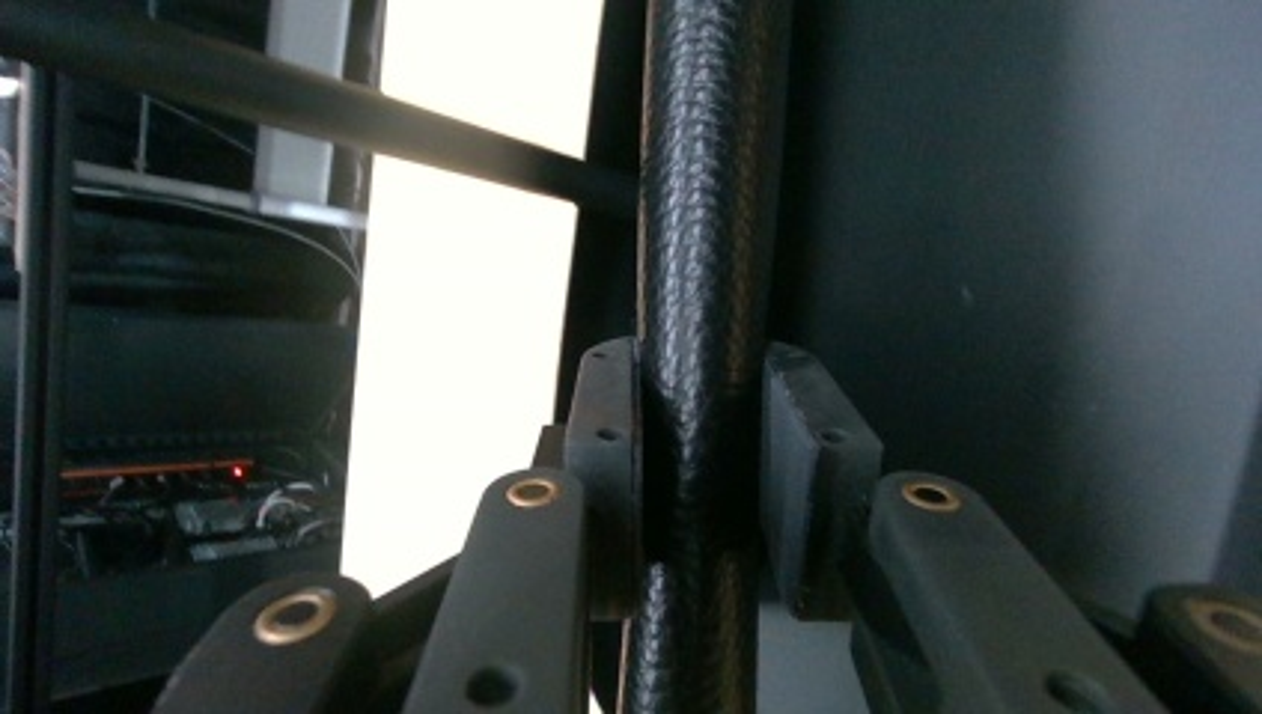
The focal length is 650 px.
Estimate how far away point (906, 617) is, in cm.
6.0
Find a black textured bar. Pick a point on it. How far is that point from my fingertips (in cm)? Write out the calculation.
Where the fingertips would meet: pixel (690, 394), depth ≈ 11.2 cm
Black textured bar: pixel (715, 37), depth ≈ 9.7 cm
Forward = object depth - fingertip depth = 9.7 - 11.2 = -1.5 cm
Right of the fingertips ≈ 0.2 cm
Down from the fingertips ≈ -5.5 cm
Distance = sqrt(forward^2 + right^2 + down^2) = sqrt((-1.5)^2 + 0.2^2 + (-5.5)^2) = 5.7 cm
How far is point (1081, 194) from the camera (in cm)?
12.4
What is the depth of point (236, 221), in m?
1.464
